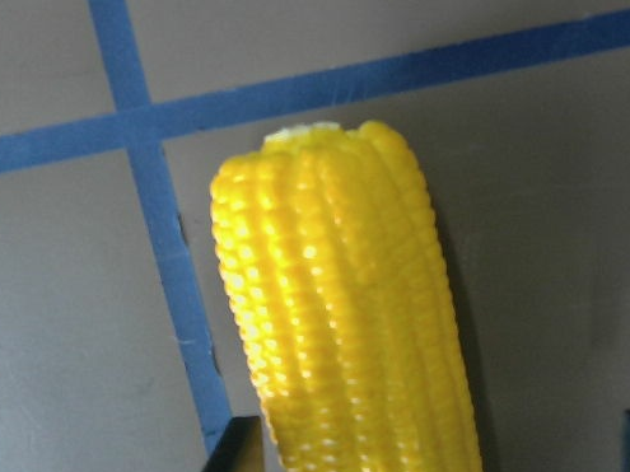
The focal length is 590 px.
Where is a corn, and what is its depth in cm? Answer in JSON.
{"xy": [330, 252], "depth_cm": 12.2}
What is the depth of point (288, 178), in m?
0.123
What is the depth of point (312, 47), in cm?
15.6
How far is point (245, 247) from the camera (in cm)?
12.3
